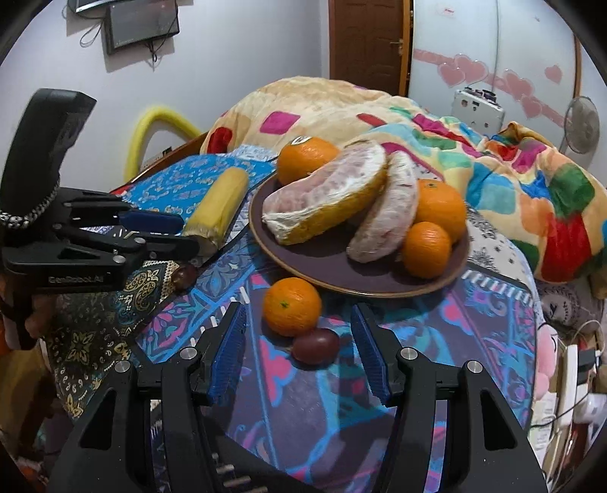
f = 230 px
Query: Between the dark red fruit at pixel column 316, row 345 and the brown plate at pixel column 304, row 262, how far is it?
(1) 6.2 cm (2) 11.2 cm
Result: (1)
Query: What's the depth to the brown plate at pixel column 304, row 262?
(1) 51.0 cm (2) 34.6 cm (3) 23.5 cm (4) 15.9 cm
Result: (4)
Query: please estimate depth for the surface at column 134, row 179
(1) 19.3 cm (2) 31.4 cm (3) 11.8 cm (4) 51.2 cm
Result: (4)
